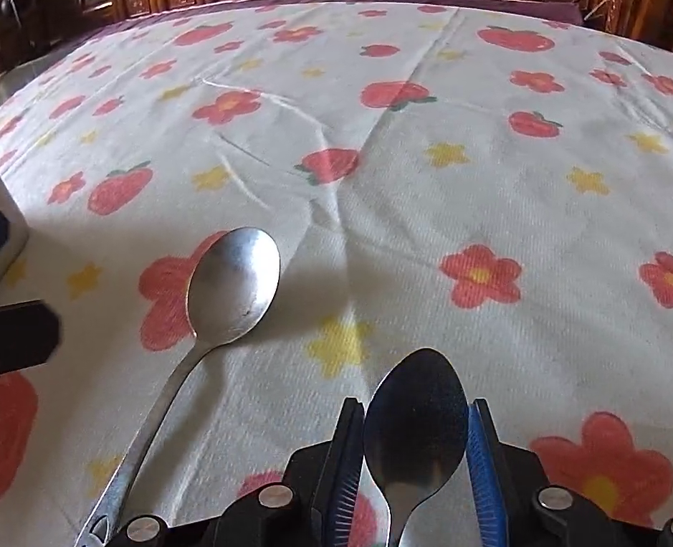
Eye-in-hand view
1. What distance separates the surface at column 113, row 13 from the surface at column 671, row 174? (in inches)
roughly 72.5 inches
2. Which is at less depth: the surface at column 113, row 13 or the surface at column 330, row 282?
The surface at column 330, row 282, it seems.
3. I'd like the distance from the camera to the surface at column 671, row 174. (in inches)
8.3 inches or so.
